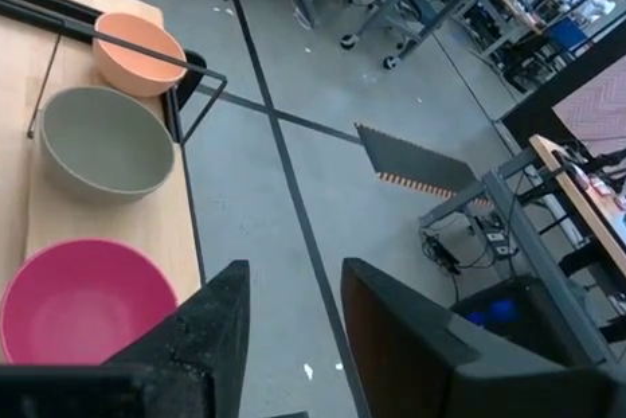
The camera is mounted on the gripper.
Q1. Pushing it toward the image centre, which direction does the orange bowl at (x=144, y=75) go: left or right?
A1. Right

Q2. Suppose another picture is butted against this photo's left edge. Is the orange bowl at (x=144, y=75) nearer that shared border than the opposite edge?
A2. Yes

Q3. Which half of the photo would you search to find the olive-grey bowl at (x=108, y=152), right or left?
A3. Left

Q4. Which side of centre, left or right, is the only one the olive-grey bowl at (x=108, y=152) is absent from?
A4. Right

